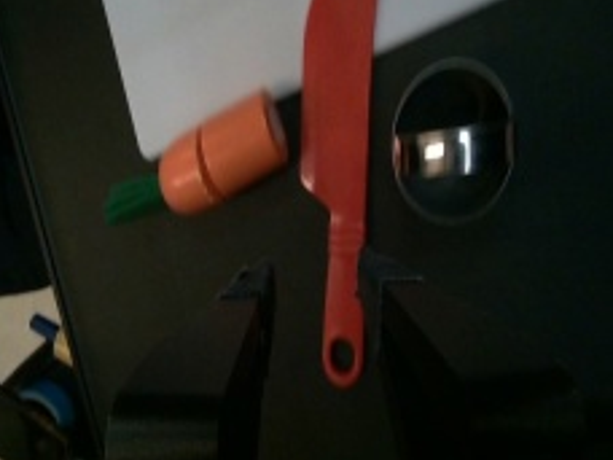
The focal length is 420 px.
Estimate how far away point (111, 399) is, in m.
0.320
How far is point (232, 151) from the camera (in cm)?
25.2
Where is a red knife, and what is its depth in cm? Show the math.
Location: (340, 30)
Edge pixels: (301, 146), (366, 149)
Size in pixels = √((366 − 301)² + (149 − 146)²) = 65 px
True size ≈ 4.0 cm
Distance from the camera = focal length × true size ÷ size in pixels = 420 × 4.0 ÷ 65 = 25.8 cm
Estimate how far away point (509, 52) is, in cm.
23.0
